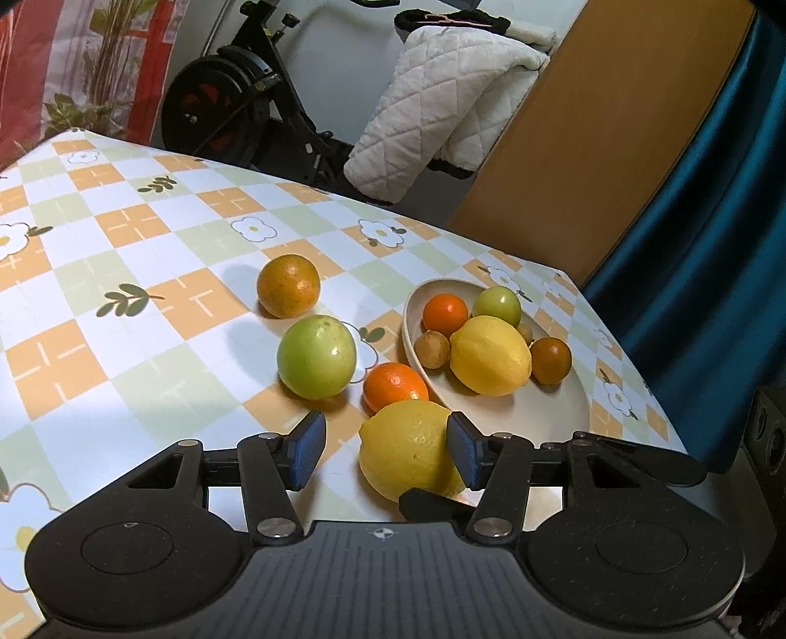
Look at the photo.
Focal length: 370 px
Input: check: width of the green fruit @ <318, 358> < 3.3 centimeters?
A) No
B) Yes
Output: A) No
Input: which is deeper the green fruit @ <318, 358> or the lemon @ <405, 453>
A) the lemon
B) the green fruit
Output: B) the green fruit
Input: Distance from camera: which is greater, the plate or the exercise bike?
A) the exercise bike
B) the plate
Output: A) the exercise bike
